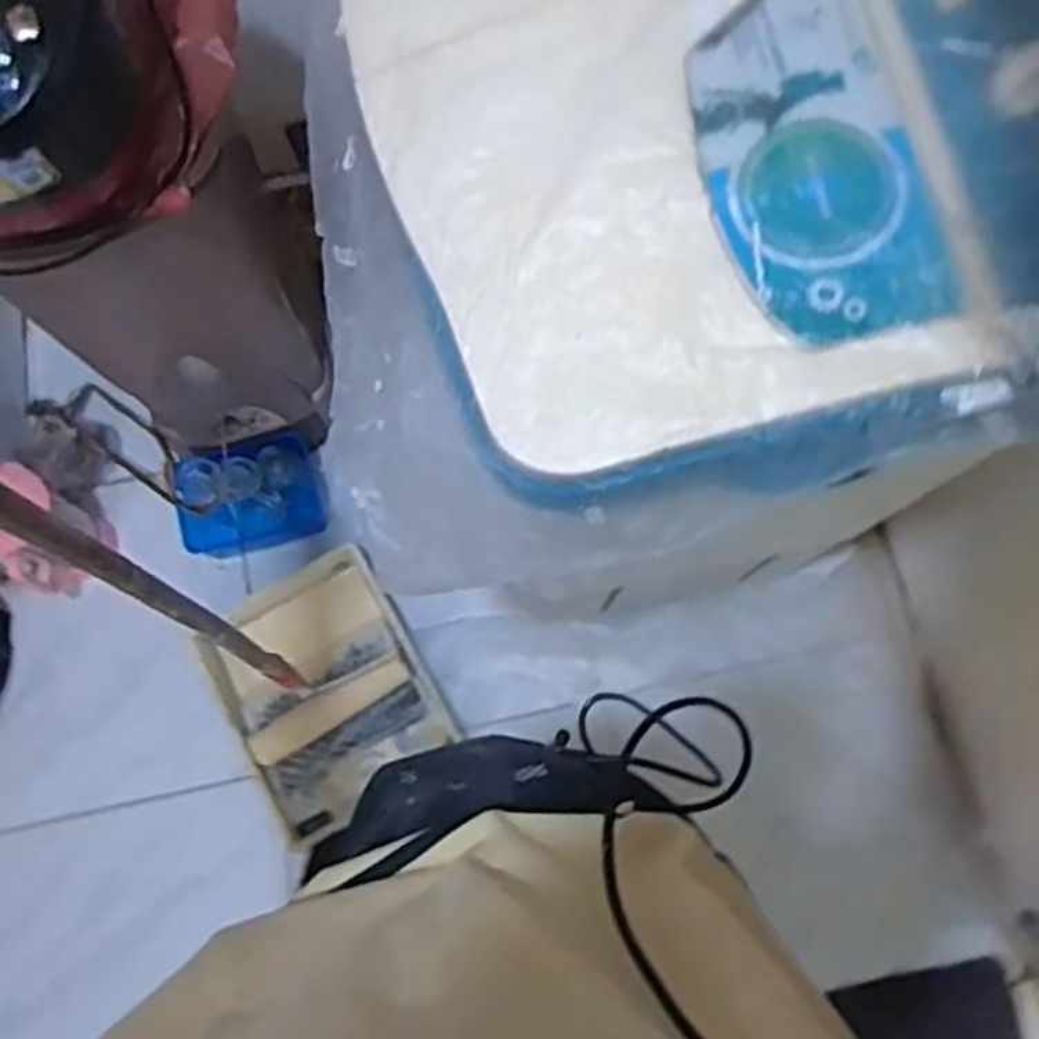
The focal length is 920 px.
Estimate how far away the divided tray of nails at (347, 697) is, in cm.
135.7
